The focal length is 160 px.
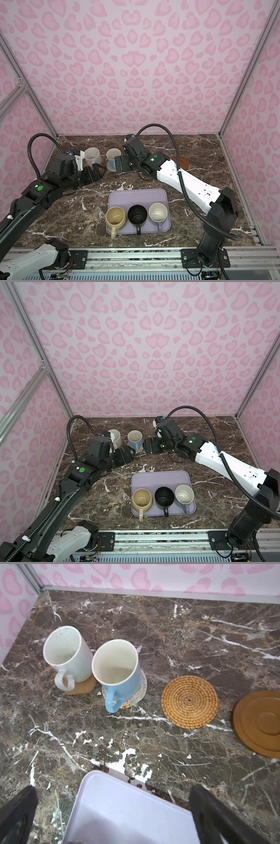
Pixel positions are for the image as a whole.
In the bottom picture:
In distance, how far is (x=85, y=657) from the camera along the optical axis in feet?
1.050

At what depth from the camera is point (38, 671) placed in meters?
0.416

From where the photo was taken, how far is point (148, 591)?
1.500ft

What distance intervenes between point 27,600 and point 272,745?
81.0 centimetres

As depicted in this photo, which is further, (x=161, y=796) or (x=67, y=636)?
(x=67, y=636)

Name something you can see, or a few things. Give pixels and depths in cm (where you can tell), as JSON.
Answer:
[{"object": "rattan coaster", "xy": [189, 702], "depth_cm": 34.3}, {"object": "white cup", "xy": [67, 653], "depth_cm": 37.3}, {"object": "light blue cup", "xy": [116, 668], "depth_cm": 31.2}, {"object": "whitish woven coaster", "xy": [141, 690]}, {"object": "bench", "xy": [204, 636], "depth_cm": 38.7}, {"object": "tan flower coaster", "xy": [80, 687], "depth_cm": 37.6}]

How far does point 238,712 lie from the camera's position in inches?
12.72

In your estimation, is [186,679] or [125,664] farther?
[186,679]

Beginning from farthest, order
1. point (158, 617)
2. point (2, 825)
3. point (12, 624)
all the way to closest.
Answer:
point (12, 624) → point (158, 617) → point (2, 825)

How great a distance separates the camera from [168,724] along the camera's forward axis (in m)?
0.340

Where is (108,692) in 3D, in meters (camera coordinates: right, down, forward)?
(-0.054, -0.018, 0.262)

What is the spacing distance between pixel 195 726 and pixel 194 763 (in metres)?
0.064

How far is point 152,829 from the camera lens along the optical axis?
287mm

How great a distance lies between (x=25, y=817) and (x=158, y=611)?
46.0 cm

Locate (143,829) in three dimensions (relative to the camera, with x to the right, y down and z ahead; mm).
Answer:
(3, 210, 288)

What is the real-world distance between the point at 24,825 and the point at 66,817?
0.295 meters

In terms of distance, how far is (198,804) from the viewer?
92mm

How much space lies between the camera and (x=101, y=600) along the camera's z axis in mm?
462
